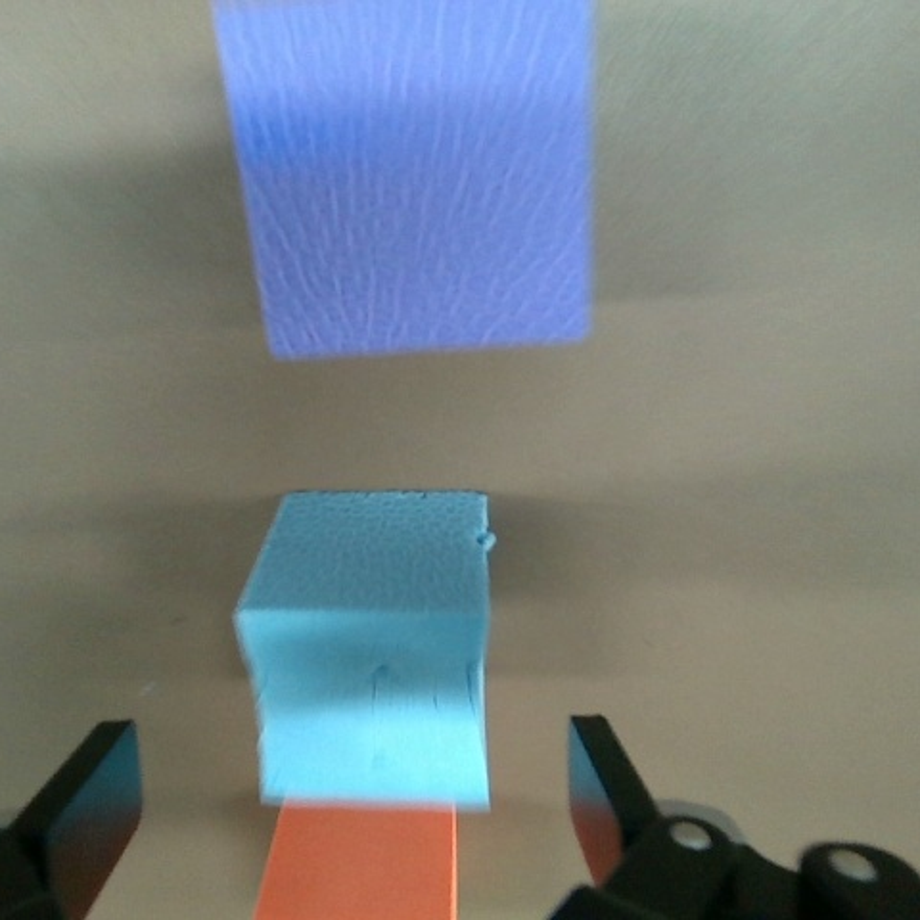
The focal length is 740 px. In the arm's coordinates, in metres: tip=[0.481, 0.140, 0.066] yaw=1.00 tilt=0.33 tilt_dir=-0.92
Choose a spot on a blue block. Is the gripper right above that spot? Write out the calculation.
Blue block: pixel (363, 612)
Going straight down, the gripper lands at: (363, 692)
Offset right in the picture ~ 0.000 m
Offset up in the picture ~ 0.021 m
Picture right, in the arm's axes = (cos(yaw), sin(yaw)) = (cos(1.00), sin(1.00)) = (0.540, 0.841)
Picture up, in the arm's axes = (-sin(yaw), cos(yaw)) = (-0.841, 0.540)
Move = offset right * picture right + offset up * picture up = 0.000 * (0.540, 0.841) + 0.021 * (-0.841, 0.540) = (-0.018, 0.011) m
Goal = tip + move = (0.481, 0.140) + (-0.018, 0.011) = (0.463, 0.151) m
Distance to move = sqrt((-0.018)**2 + 0.011**2) = 0.021 m
Lined up (within 0.02 m)? 0.021 >= 0.02, so no
